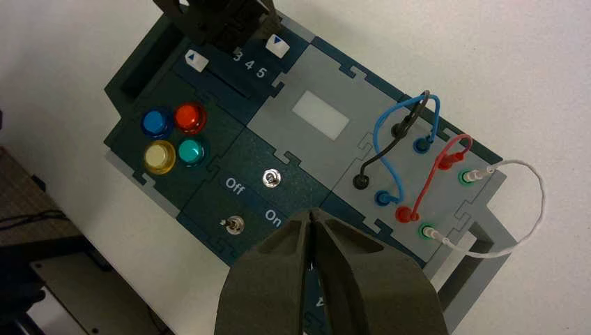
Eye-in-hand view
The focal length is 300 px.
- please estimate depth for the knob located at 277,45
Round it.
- 27 cm
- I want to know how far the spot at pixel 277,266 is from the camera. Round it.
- 8 cm
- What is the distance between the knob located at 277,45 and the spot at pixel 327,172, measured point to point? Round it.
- 13 cm
